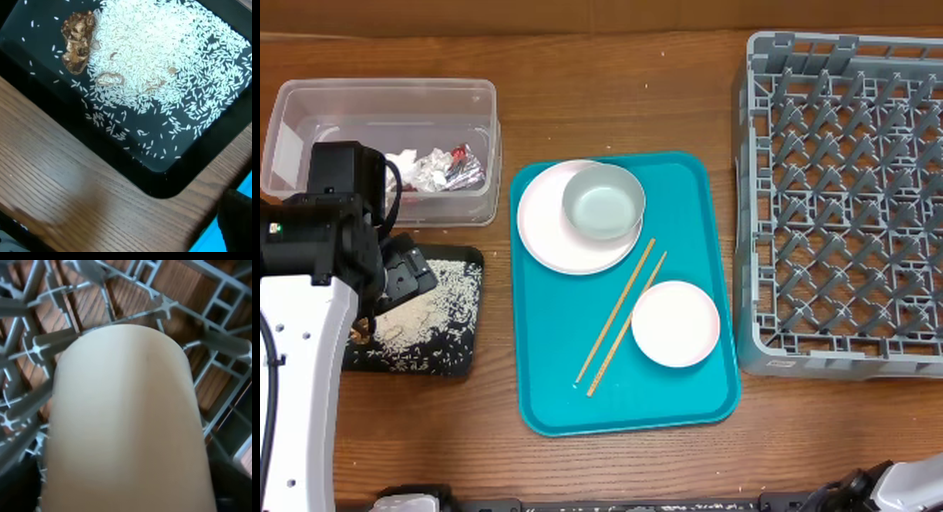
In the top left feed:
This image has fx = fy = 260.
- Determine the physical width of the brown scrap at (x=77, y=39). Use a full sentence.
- The physical width of the brown scrap at (x=77, y=39) comes out to 0.026 m.
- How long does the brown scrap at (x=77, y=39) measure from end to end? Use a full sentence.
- End to end, the brown scrap at (x=77, y=39) spans about 0.060 m.
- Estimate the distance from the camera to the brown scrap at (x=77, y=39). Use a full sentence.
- The z-distance from the camera to the brown scrap at (x=77, y=39) is 0.257 m.
